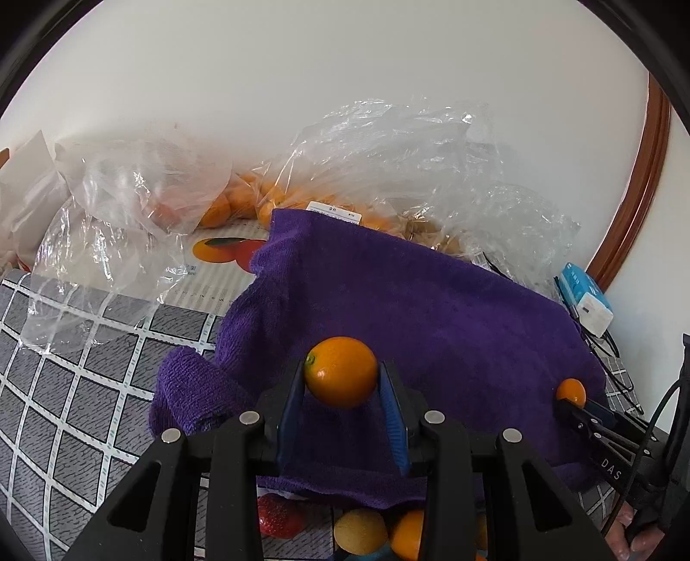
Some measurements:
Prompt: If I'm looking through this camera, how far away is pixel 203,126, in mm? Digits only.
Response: 264

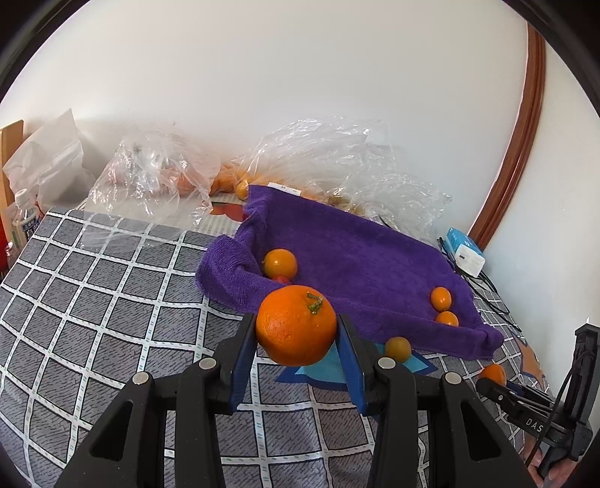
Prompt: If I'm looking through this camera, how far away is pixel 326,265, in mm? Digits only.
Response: 280

